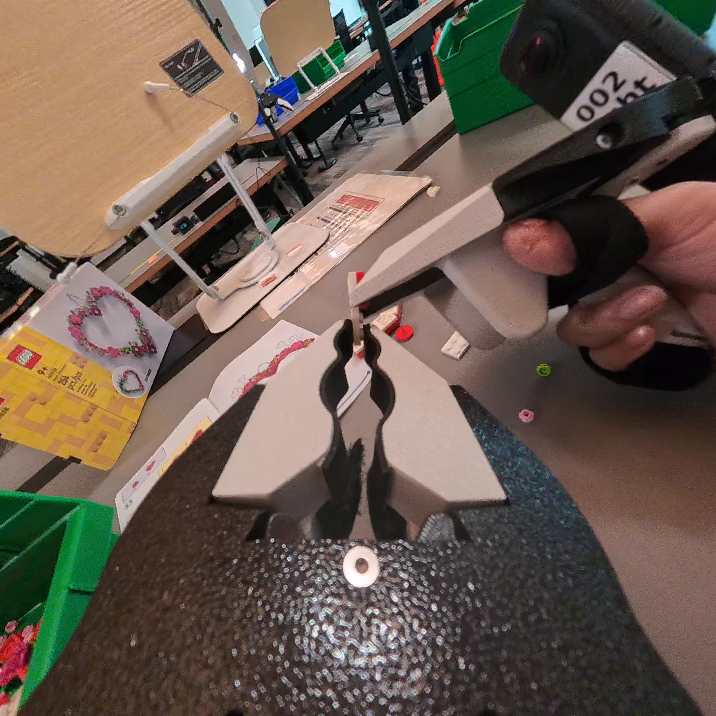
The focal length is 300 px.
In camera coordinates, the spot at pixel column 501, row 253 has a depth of 0.120 m.
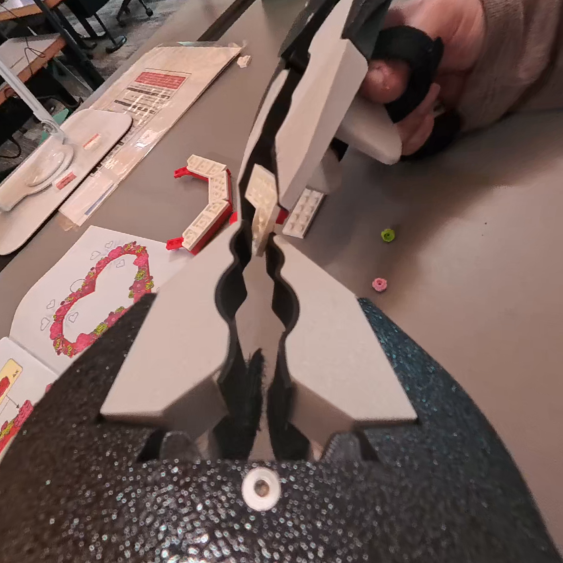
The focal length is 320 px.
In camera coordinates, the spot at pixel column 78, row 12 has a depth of 1.254 m.
